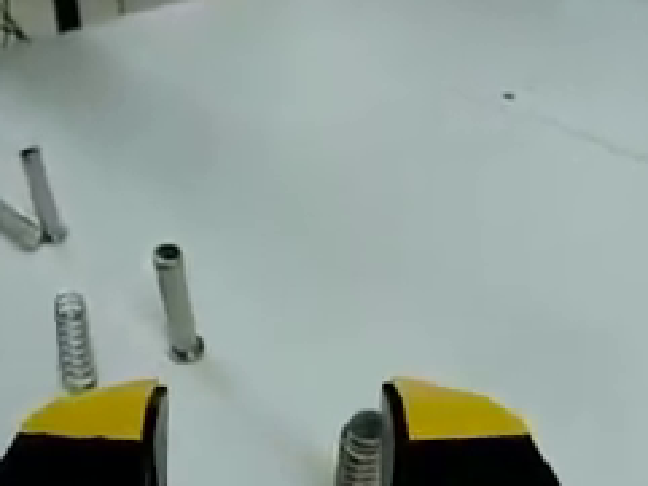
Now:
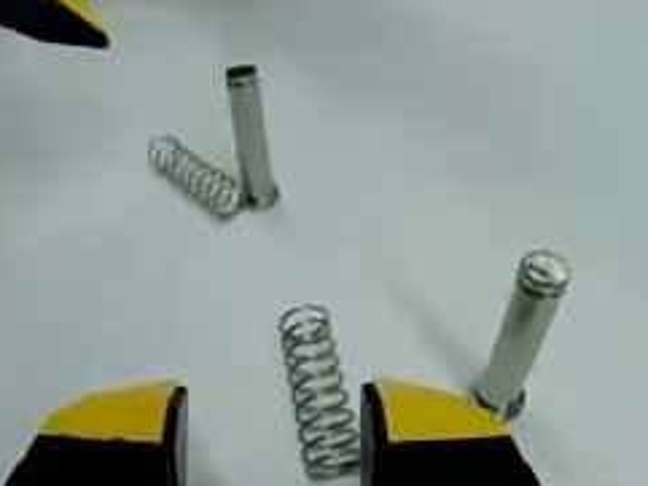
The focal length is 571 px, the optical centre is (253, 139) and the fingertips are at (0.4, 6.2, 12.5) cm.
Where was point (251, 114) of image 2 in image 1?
[39, 181]
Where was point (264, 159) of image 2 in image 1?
[53, 211]
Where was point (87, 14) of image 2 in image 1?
out of view
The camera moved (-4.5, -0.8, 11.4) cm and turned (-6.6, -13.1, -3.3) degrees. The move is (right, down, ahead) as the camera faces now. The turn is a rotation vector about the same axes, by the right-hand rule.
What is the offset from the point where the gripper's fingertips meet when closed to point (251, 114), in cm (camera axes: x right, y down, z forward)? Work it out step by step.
Same point in image 1: (39, 181)
Lens distortion: too large to triangulate
Depth ~ 20.4 cm
Right of the camera = (x - centre x) * depth / focal length = (251 - 253) * 20.4 / 571 = -0.1 cm
Down from the camera = (y - centre y) * depth / focal length = (114 - 139) * 20.4 / 571 = -0.9 cm
From the fingertips = (right, down, depth) - fingertips = (-0.1, -0.9, 20.4) - (0.4, 6.2, 12.5) = (-0.5, -7.1, 7.9) cm
Is that point where the fingertips would close? no
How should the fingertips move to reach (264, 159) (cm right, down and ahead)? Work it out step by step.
Same point in image 1: (53, 211)
Lens distortion: too large to triangulate
Depth ~ 21.7 cm
Right of the camera = (x - centre x) * depth / focal length = (264 - 253) * 21.7 / 571 = 0.4 cm
Down from the camera = (y - centre y) * depth / focal length = (159 - 139) * 21.7 / 571 = 0.8 cm
From the fingertips = (right, down, depth) - fingertips = (0.4, 0.8, 21.7) - (0.4, 6.2, 12.5) = (0.0, -5.4, 9.2) cm
Is that point where the fingertips would close? no
